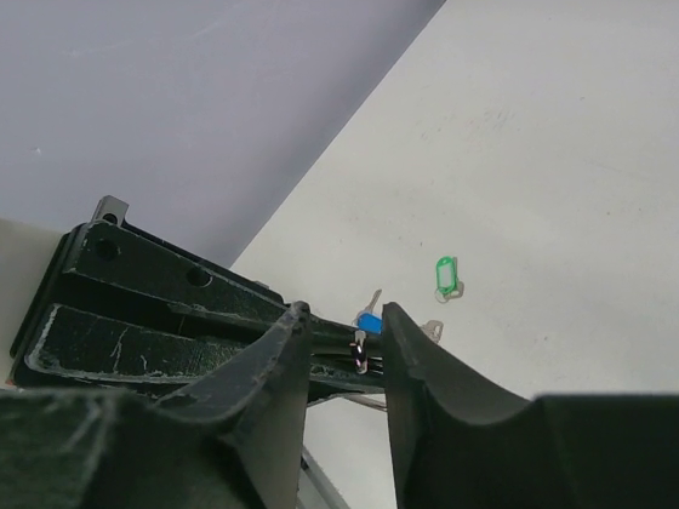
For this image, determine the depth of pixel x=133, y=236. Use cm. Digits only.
17.1

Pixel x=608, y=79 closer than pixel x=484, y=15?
yep

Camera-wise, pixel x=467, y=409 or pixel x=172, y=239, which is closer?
pixel x=467, y=409

